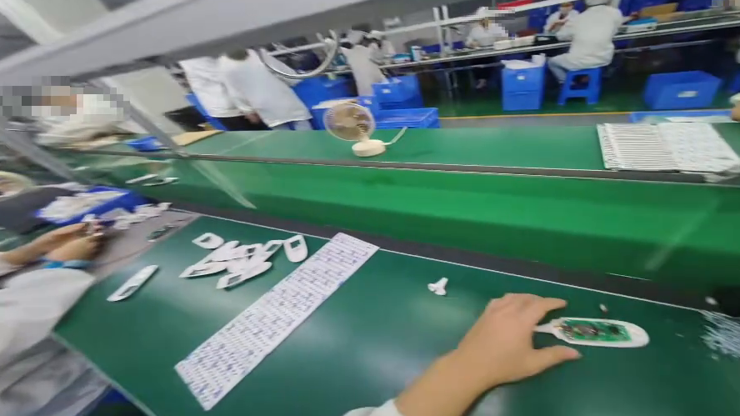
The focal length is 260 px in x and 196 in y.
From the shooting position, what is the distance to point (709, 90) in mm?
1593

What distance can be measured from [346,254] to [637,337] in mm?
471

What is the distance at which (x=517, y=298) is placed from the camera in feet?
1.006

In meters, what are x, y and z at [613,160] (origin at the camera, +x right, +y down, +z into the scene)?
(0.583, -0.151, 0.494)

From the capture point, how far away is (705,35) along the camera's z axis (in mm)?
1608

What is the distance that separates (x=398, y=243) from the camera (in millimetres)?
642

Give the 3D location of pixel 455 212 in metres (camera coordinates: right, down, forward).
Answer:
(0.210, 0.014, 0.609)

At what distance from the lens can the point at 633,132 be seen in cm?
56.1

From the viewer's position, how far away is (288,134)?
1.879 meters

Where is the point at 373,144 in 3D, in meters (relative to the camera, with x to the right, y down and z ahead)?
(0.017, -0.297, 0.931)

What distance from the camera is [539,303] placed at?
288 millimetres

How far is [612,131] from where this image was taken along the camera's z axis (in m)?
0.595

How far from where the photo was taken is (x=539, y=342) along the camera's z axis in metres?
0.279
